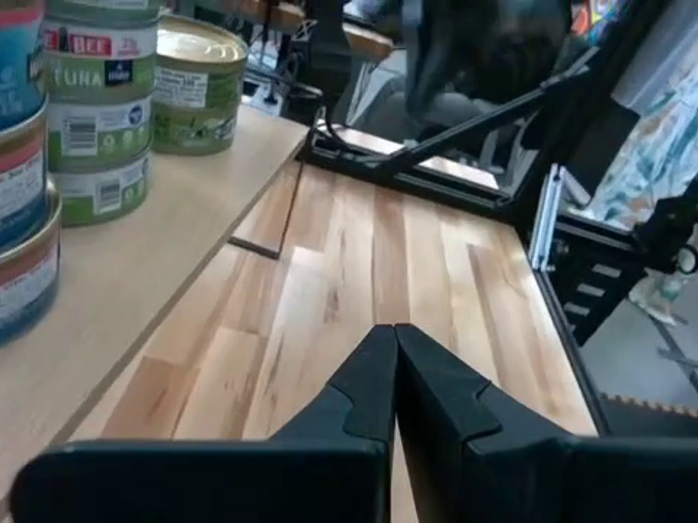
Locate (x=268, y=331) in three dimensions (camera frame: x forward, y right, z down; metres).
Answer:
(0.415, -0.071, 0.062)

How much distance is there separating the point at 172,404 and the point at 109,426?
4.1 centimetres

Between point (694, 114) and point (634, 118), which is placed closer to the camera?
point (694, 114)

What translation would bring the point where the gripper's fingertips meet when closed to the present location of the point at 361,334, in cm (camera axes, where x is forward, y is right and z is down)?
(33.7, 0.0, 5.0)

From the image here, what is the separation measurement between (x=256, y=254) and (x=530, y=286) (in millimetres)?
349

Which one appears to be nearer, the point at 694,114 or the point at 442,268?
the point at 442,268

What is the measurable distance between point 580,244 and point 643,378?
5.243 feet

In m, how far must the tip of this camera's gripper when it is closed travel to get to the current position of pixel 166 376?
0.29

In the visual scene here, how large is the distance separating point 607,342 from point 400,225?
6.204 feet

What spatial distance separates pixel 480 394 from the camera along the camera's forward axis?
7.0 centimetres

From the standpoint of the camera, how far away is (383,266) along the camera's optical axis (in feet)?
1.79

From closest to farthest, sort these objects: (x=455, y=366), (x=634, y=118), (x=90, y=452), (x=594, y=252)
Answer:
(x=90, y=452), (x=455, y=366), (x=594, y=252), (x=634, y=118)

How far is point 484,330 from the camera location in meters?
0.50

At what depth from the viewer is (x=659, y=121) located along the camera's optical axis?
2951 mm

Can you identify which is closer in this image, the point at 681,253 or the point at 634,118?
the point at 681,253

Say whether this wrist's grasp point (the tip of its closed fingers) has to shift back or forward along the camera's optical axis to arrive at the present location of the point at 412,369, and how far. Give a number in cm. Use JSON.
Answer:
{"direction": "back", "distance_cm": 2.7}

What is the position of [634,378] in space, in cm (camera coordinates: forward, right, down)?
(194.0, 119.8, 49.1)

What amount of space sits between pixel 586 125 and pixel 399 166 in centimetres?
26.0

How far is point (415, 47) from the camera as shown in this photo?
39.5 centimetres

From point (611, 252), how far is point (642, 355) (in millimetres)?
1702

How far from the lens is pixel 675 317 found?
247.4 cm

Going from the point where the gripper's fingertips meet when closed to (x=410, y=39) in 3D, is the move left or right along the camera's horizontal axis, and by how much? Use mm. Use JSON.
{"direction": "right", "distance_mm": 41}

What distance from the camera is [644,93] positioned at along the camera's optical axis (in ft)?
10.25

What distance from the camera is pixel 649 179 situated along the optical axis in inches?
111.05

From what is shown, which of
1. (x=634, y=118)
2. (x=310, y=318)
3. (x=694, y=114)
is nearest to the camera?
(x=310, y=318)

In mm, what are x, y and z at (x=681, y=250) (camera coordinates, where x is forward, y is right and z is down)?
(738, 530, -17)

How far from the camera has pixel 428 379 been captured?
7.6 centimetres
